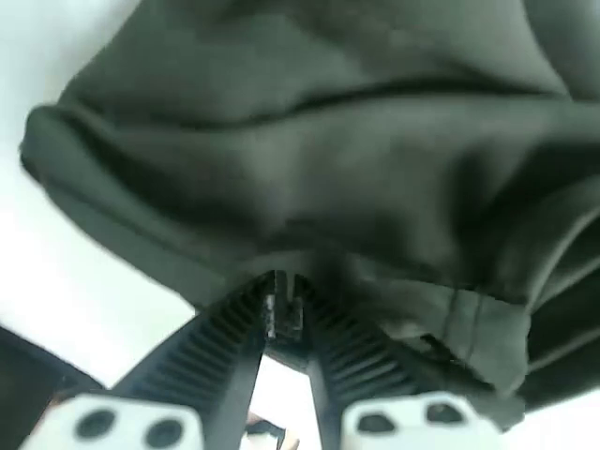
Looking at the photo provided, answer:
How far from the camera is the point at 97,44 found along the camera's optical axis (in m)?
0.137

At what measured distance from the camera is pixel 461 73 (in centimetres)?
12.2

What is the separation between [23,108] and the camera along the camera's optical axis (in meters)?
0.154

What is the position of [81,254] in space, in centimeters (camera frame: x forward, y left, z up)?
(19.6, 10.5, -1.3)

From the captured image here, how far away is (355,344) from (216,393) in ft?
0.109

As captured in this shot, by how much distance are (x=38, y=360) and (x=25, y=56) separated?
0.186m

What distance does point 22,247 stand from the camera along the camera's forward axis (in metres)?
0.197

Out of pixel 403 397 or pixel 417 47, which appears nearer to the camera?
pixel 403 397

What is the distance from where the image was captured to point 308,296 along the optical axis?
12.0cm

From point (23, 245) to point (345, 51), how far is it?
0.559 feet

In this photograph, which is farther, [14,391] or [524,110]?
[14,391]

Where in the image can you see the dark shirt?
(309, 168)

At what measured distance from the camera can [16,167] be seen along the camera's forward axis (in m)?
0.170

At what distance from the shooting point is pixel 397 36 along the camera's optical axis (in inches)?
4.62

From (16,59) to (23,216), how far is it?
0.071m

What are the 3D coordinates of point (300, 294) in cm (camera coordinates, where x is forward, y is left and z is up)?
(12.2, 0.3, -2.0)

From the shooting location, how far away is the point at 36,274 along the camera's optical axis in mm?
207

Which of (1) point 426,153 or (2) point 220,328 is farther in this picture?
(1) point 426,153
